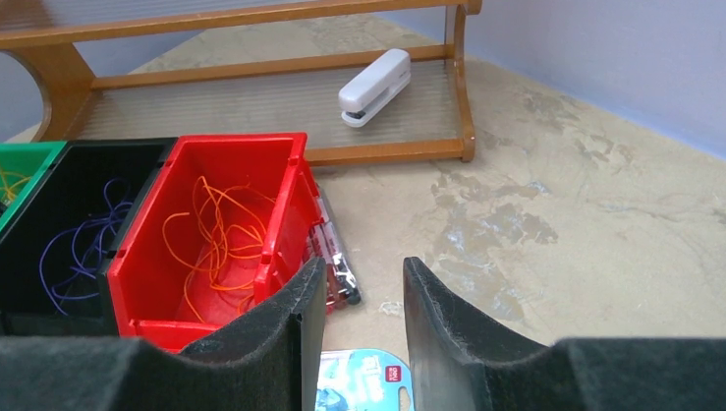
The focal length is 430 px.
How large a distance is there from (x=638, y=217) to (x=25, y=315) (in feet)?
1.72

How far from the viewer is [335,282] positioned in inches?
14.18

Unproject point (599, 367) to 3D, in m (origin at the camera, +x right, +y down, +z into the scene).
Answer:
(0.018, 0.013, 0.032)

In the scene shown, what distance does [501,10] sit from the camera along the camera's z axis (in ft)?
1.64

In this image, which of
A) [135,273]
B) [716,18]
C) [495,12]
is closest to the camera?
[135,273]

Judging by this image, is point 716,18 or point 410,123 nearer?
point 716,18

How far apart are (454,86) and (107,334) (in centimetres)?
39.6

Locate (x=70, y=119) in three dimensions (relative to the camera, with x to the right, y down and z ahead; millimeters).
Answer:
(-365, -107, 536)

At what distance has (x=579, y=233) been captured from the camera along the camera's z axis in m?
0.38

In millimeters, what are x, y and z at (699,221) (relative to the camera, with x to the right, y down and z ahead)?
(299, 14, 370)

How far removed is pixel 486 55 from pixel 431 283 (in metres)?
0.51

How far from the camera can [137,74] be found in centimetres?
58.2

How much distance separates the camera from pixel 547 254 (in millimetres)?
369

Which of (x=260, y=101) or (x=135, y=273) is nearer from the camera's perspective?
(x=135, y=273)

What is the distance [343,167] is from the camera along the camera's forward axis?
18.09 inches

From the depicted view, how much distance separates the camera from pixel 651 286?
0.34 meters

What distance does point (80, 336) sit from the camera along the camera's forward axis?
0.32m

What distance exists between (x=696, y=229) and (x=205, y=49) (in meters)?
0.65

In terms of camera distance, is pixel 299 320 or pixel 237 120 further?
pixel 237 120

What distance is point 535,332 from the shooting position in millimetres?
328

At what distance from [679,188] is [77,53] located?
2.308ft

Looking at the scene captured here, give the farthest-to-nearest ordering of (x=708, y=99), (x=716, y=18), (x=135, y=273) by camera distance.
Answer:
(x=708, y=99) → (x=716, y=18) → (x=135, y=273)

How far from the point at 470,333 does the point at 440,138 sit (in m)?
0.41
